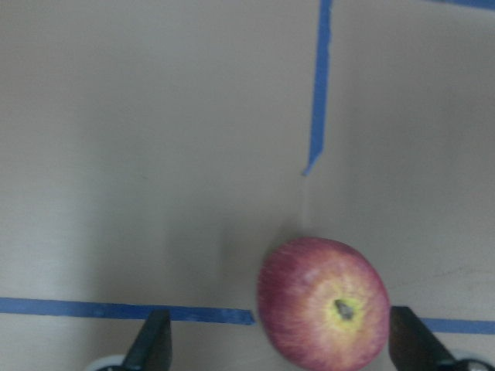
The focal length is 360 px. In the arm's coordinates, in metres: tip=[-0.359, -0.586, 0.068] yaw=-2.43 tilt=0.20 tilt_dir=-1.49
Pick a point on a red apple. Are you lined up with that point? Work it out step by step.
Red apple: at (323, 304)
Where the gripper would land: (261, 289)
Offset right in the picture ≈ 0.029 m
Offset up in the picture ≈ -0.004 m
Picture right, in the arm's axes = (cos(yaw), sin(yaw)) = (cos(-2.43), sin(-2.43)) = (-0.757, -0.653)
Picture up, in the arm's axes = (-sin(yaw), cos(yaw)) = (0.653, -0.757)
Move = offset right × picture right + offset up × picture up = 0.029 × (-0.757, -0.653) + (-0.004) × (0.653, -0.757) = (-0.025, -0.016) m
Target = tip + move = (-0.359, -0.586) + (-0.025, -0.016) = (-0.384, -0.602) m
Length of the move = √((-0.025)² + (-0.016)²) = 0.030 m
Lined up (within 0.02 m)? 0.030 ≥ 0.02, so no
